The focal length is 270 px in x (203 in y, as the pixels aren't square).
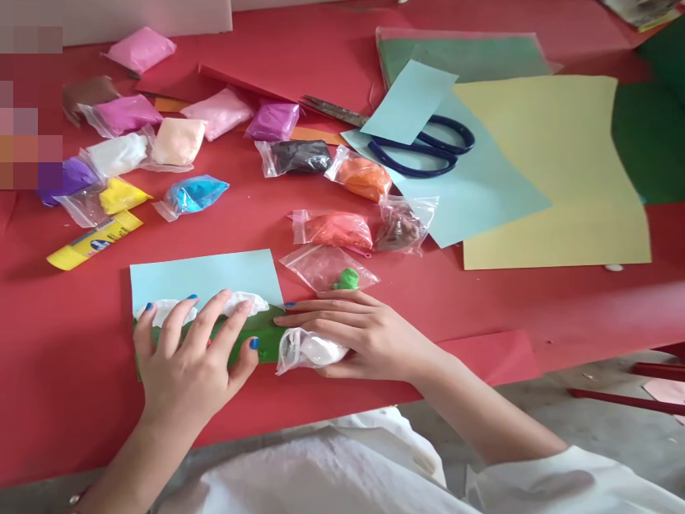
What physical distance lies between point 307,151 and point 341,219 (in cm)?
10.5

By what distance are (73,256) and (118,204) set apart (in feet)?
0.269

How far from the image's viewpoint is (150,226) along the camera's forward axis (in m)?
0.242

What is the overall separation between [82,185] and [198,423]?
0.313m

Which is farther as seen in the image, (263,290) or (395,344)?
(263,290)

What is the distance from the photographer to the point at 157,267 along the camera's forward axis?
0.232 m

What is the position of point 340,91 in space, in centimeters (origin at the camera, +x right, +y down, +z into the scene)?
(-0.7, -25.9, 34.9)

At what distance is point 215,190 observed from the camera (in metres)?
0.244

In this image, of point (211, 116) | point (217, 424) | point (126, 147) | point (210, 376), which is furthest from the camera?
point (211, 116)

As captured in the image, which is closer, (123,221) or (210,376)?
(210,376)

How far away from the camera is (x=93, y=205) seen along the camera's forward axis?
217mm

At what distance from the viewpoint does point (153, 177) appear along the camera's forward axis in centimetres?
26.0

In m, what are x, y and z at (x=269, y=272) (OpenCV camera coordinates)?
(-0.074, 0.021, 0.264)

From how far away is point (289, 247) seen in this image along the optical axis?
0.278 m

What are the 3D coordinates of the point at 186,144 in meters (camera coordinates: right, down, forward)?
(-0.163, -0.160, 0.261)

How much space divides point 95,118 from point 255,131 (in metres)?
0.170

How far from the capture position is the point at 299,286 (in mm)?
268

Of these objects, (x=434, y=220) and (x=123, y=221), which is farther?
(x=434, y=220)

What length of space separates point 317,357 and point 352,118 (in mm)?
341

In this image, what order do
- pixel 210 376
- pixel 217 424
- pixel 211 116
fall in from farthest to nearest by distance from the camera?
pixel 211 116 > pixel 217 424 > pixel 210 376

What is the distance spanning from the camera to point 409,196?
320 mm

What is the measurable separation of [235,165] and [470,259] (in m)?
0.286

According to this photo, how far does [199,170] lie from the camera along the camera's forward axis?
276 millimetres
